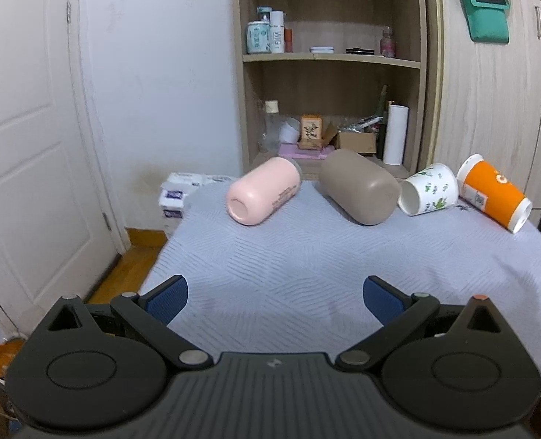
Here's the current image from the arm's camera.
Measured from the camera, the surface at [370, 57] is 22.4 inches away.
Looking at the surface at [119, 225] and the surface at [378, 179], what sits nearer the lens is the surface at [378, 179].
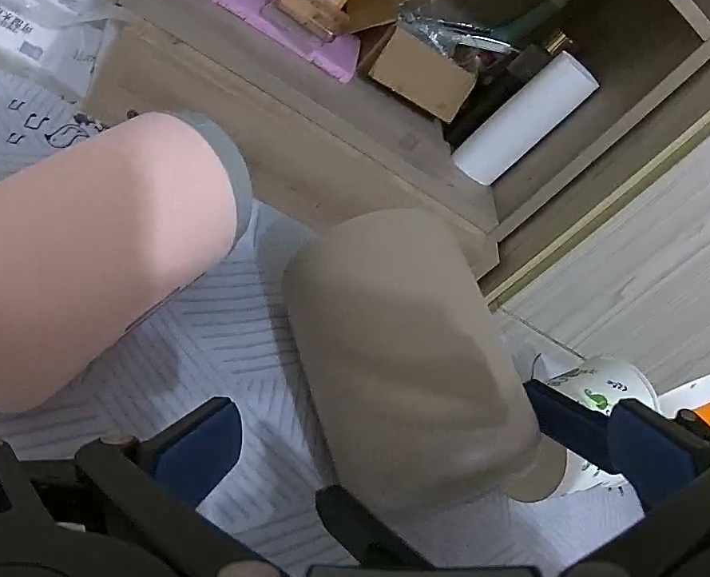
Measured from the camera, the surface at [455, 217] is 24.2 inches away.
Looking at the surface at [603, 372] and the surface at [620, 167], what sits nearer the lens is the surface at [603, 372].
